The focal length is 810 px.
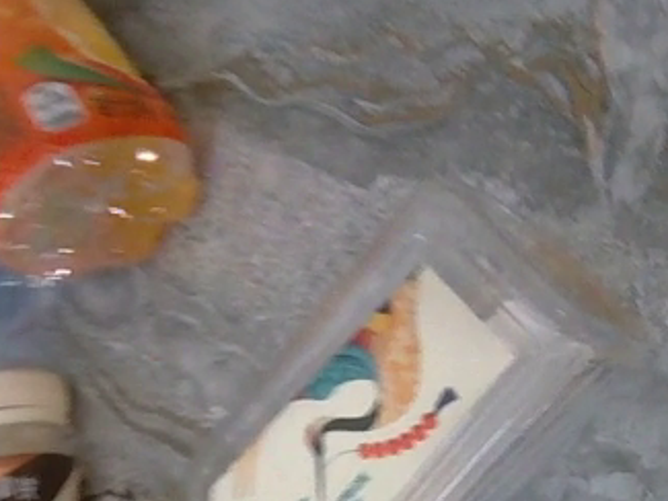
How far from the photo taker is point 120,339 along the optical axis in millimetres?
272

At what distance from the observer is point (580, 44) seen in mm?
199

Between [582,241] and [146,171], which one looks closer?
[582,241]

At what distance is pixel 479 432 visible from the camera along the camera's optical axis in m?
0.144

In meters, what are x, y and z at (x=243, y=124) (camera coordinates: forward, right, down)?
(0.253, -0.027, -0.039)

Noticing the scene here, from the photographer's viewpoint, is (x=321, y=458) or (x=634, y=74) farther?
(x=634, y=74)

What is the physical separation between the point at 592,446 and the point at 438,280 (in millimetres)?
71

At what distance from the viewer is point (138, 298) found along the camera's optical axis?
0.883ft

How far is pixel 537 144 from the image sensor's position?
0.203 metres

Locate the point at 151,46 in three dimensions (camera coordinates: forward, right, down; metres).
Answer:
(0.277, -0.061, -0.068)

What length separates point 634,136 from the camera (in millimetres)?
190

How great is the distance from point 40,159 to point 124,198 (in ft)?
0.098

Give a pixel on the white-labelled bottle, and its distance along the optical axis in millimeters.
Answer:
[354,493], 154 millimeters

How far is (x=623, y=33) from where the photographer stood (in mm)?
194

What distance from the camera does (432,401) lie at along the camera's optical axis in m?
0.147

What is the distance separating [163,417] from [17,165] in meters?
0.093

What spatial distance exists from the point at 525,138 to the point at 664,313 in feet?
0.186

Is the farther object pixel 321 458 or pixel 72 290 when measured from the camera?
pixel 72 290
